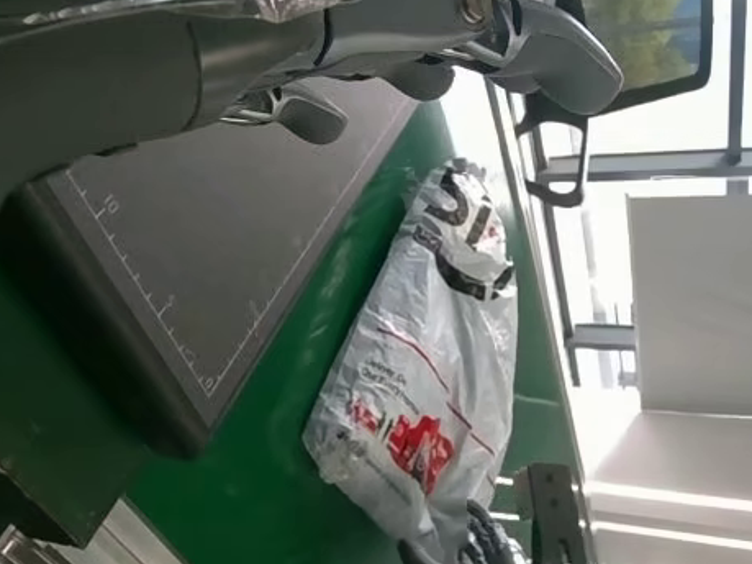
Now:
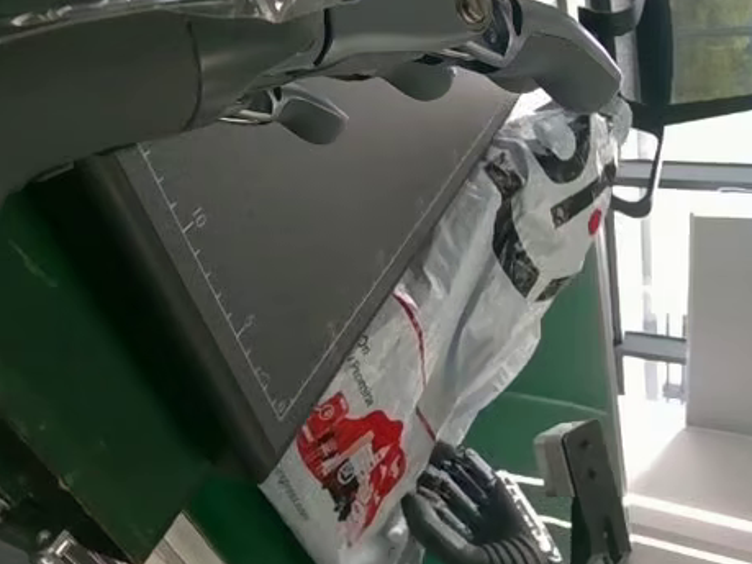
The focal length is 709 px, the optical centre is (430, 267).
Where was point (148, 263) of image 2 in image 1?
[64, 248]
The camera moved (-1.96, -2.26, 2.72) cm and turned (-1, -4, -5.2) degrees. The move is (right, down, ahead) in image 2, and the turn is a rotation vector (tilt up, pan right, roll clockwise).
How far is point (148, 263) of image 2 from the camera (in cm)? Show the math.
Match in image 1: (64, 248)
Lens distortion: small
Without the rotation = (64, 248) rotated by (1, 4, 5.2) degrees = (128, 207)
Disparity in y = 207 - 263 = -56 px
Pixels from centre = 207 - 267 = -60 px
Depth = (focal length × move down - pixels from centre × move ahead) / disparity = (709 × (-2.26) - (-60) × 2.72) / (-56) = (-1602.34 - (-163.2)) / (-56) = -1439.14 / (-56) = 25.7 cm
